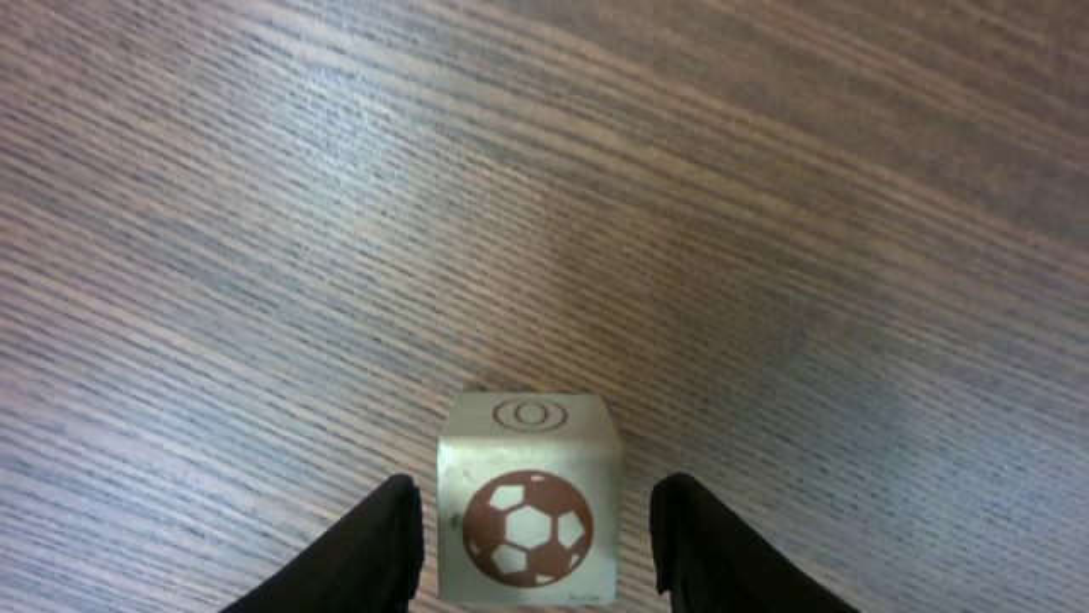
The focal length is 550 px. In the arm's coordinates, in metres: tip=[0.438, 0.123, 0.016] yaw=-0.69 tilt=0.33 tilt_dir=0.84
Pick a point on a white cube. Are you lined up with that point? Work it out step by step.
White cube: pixel (531, 450)
Where the gripper would land: (540, 503)
Gap right in the image ≈ -0.001 m
Gap up in the image ≈ 0.017 m
Image right, in the arm's axes = (cos(yaw), sin(yaw)) = (cos(-0.69), sin(-0.69)) = (0.771, -0.637)
Image up, in the arm's axes = (-sin(yaw), cos(yaw)) = (0.637, 0.771)
Move = gap right × image right + gap up × image up = -0.001 × (0.771, -0.637) + 0.017 × (0.637, 0.771) = (0.010, 0.014) m
Goal = tip + move = (0.438, 0.123) + (0.010, 0.014) = (0.448, 0.137) m
Distance to move = √(0.010² + 0.014²) = 0.017 m
Lined up (within 0.02 m)? 0.017 < 0.02, so yes
